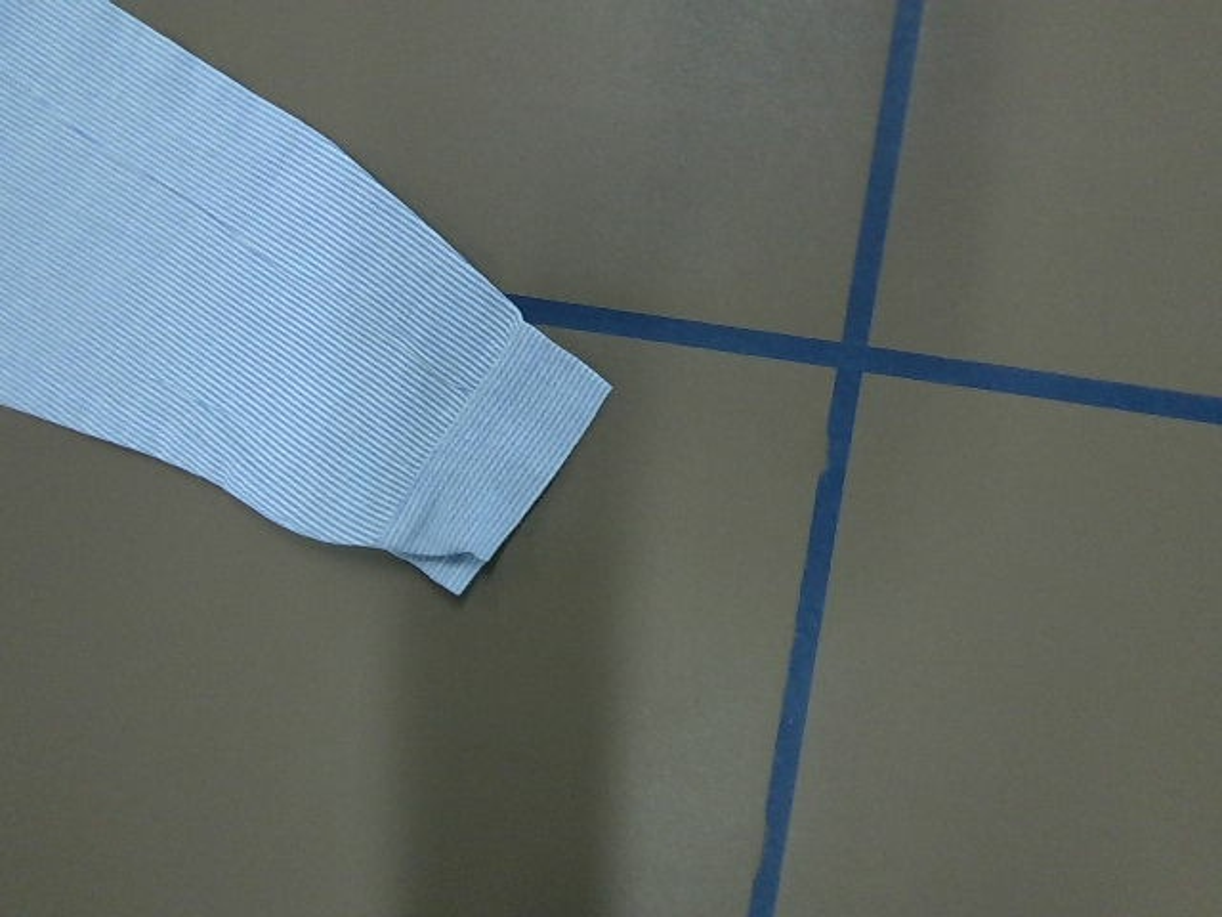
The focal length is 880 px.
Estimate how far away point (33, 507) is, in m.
0.37
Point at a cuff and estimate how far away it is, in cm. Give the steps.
Location: (537, 400)
Edges: (420, 566), (570, 354)
Span in pixels = √((570 - 420)² + (566 - 354)²) = 260 px
True span ≈ 10.2 cm
Distance from the camera = focal length · true span / span in pixels = 880 · 10.2 / 260 = 34.5 cm
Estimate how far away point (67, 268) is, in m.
0.36
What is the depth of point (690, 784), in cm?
34.7
